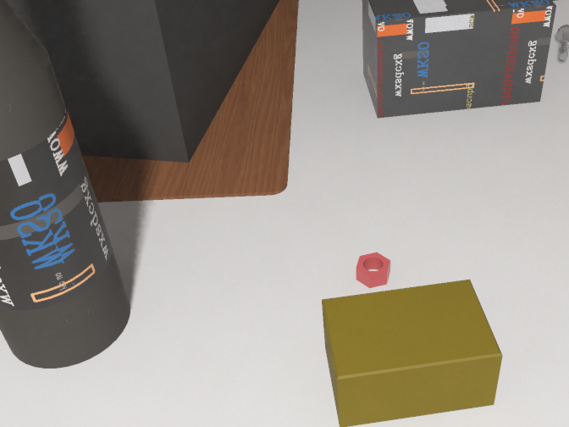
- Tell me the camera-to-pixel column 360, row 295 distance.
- Its depth is about 30.3 centimeters.
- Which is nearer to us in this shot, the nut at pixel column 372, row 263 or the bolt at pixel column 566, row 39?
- Closer: the nut
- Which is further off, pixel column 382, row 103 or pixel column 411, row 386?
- pixel column 382, row 103
